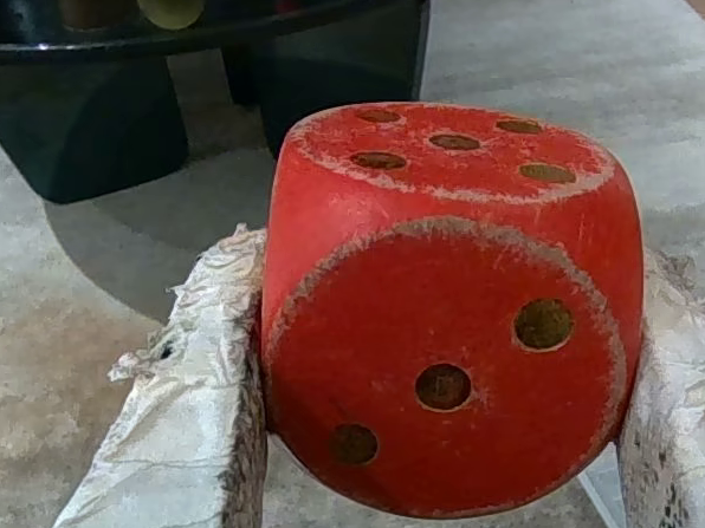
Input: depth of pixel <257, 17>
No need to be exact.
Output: ~25 inches
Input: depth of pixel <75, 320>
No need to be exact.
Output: ~39 inches
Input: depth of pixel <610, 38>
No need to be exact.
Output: ~56 inches
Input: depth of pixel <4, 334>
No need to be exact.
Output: ~39 inches
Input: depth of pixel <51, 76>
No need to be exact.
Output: ~41 inches
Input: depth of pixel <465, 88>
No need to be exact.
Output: ~53 inches
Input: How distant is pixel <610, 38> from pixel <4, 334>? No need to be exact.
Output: ~45 inches
